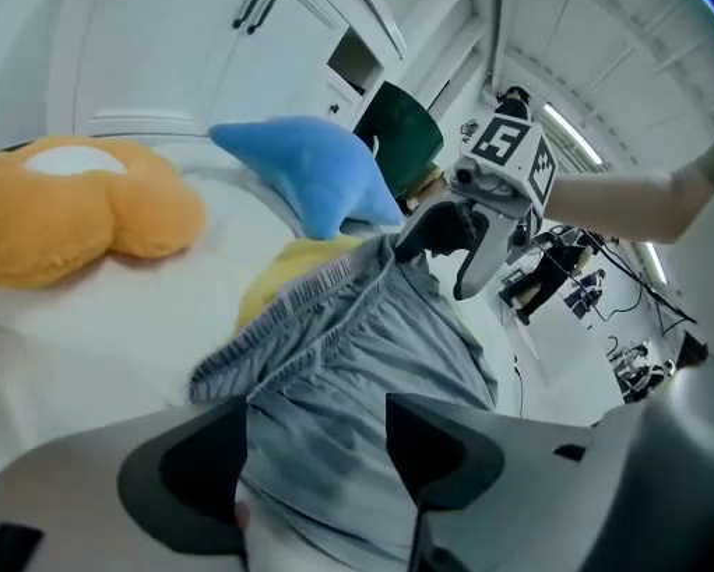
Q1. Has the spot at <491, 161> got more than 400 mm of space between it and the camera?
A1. No

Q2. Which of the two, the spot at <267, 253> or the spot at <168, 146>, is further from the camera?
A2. The spot at <168, 146>

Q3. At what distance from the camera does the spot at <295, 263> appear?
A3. 227 mm

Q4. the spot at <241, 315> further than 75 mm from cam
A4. Yes

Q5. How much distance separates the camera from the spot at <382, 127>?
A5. 1057 mm

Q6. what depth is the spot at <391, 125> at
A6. 1027 mm

